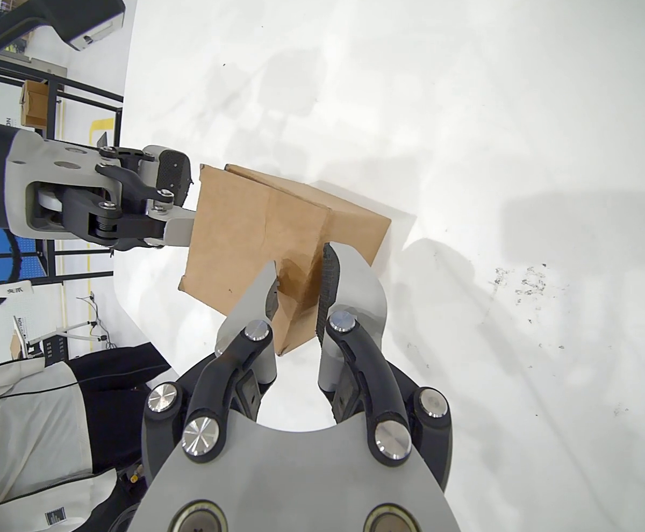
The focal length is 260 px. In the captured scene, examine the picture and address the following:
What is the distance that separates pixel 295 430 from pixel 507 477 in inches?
6.64

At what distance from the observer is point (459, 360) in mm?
159

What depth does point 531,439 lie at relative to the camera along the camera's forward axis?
0.459 ft

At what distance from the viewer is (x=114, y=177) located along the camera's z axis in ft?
0.42

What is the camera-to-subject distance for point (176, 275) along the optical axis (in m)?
0.34

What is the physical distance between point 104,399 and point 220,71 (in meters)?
0.91

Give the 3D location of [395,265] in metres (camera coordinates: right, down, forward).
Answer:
(0.047, 0.000, 0.176)

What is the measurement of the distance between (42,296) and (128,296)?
3925 millimetres

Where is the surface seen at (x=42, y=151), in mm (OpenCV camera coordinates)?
(-148, -60, 117)

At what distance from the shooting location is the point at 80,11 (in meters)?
0.09

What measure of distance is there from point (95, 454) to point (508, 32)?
1068 millimetres

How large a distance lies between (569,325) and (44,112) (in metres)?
1.55

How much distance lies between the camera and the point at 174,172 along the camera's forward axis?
21.1 centimetres

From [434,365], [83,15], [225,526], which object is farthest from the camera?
[434,365]

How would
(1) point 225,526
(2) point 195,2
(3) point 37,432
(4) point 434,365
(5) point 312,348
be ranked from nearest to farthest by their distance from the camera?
(1) point 225,526 < (4) point 434,365 < (5) point 312,348 < (2) point 195,2 < (3) point 37,432

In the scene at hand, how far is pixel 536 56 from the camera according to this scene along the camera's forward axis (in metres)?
0.12

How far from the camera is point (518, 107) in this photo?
0.13 meters

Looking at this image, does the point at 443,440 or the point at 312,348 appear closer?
the point at 443,440

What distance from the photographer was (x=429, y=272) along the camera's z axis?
164 millimetres

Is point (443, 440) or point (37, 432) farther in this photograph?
point (37, 432)

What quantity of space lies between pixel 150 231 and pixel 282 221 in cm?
7.7

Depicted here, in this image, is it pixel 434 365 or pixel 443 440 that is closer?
pixel 443 440

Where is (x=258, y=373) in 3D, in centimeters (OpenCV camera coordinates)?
(-2.2, 3.5, 8.2)
